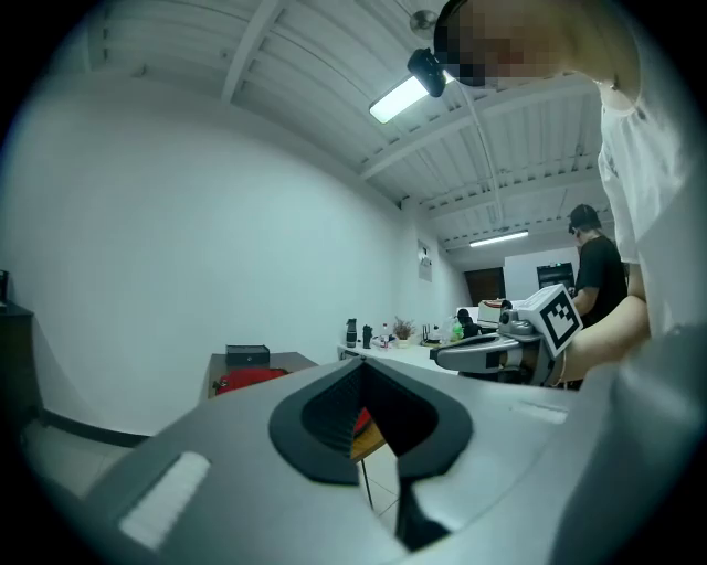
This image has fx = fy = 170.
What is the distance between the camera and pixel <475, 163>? 61.1 in.
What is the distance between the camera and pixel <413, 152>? 62.8 in.
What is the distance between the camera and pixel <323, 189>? 57.1 in.
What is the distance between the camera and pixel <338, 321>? 57.1 in.
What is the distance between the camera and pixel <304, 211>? 51.2 in.
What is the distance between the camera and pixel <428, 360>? 40.0 in.
